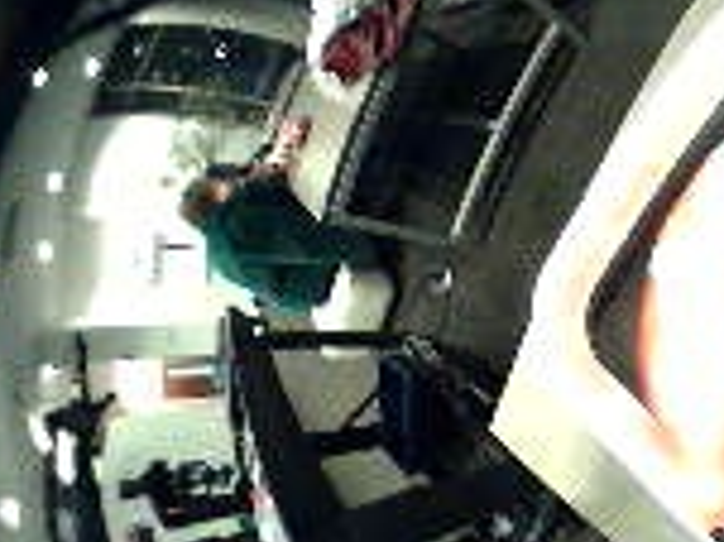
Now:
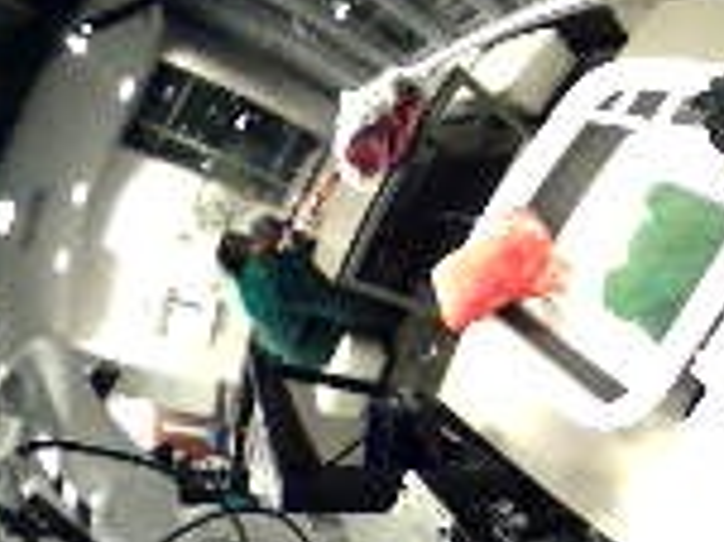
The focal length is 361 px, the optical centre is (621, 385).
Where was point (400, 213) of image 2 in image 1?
[396, 120]
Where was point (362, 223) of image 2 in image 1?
[349, 137]
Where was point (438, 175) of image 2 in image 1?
[440, 68]
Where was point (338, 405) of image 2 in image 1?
[344, 347]
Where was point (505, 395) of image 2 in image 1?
[607, 458]
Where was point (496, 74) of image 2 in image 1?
out of view
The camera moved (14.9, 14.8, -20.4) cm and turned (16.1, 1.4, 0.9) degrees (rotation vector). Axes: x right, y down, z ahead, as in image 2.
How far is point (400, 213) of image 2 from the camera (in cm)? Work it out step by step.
Match in image 1: (396, 120)
Lens distortion: too large to triangulate
Depth by eye: about 209.1 cm
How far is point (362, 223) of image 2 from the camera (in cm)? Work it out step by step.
Match in image 1: (349, 137)
Lens distortion: too large to triangulate
Depth by eye: about 105.3 cm
